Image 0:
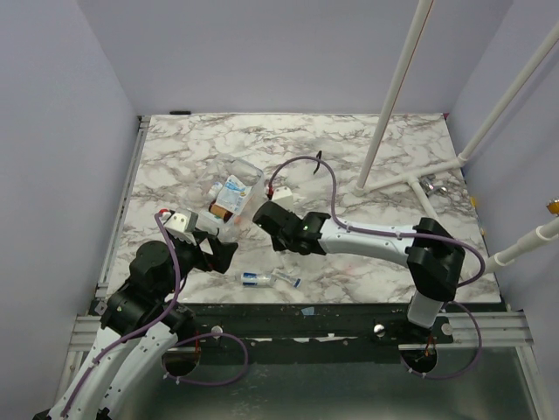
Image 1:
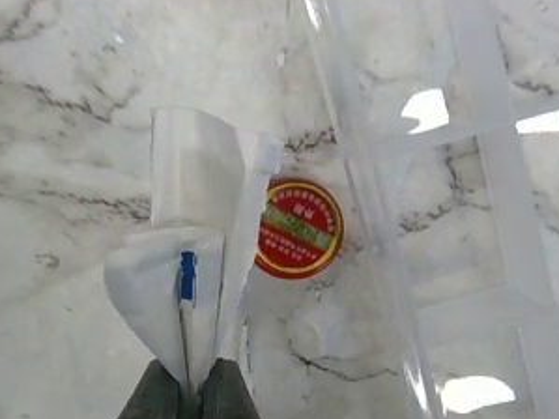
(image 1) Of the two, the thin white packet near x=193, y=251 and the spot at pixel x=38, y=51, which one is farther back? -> the spot at pixel x=38, y=51
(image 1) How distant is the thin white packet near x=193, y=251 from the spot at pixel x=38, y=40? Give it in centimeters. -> approx. 9.0cm
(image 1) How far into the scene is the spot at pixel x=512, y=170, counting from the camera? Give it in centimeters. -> approx. 19.5cm
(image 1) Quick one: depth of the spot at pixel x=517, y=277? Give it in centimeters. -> approx. 19.8cm
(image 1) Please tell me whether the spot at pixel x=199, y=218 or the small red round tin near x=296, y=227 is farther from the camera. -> the small red round tin near x=296, y=227
